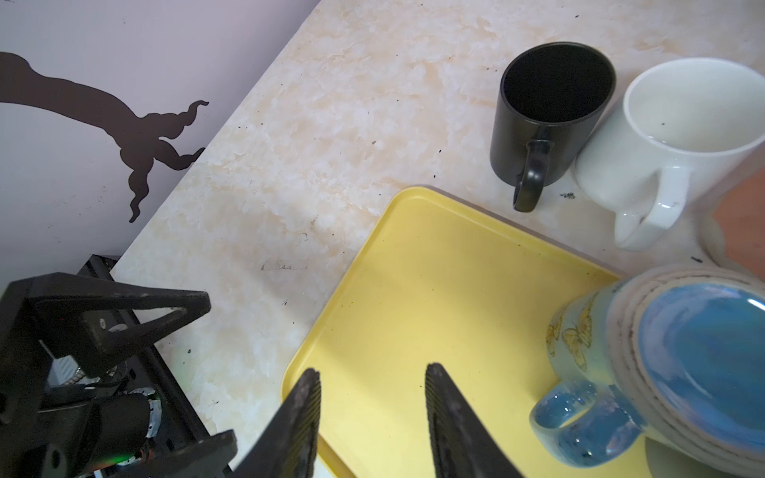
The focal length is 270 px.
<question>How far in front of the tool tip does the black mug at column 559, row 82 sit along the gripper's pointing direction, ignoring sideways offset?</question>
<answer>21.0 centimeters</answer>
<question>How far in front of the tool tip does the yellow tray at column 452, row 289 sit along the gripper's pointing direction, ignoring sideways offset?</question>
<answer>15.4 centimeters</answer>
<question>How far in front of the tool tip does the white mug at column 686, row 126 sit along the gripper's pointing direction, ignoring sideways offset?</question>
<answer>19.4 centimeters</answer>
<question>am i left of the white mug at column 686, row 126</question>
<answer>yes</answer>
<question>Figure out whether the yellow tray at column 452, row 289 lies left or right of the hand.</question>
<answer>right</answer>
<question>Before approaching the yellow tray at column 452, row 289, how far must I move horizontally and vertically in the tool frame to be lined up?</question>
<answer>right by 8.6 centimeters and down by 8.9 centimeters</answer>
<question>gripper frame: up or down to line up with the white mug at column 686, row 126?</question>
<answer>up</answer>
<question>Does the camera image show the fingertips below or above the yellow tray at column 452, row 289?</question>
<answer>below</answer>
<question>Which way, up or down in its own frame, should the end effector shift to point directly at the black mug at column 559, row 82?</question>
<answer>up</answer>
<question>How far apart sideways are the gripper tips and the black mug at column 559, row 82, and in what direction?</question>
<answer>right by 17.5 centimeters</answer>
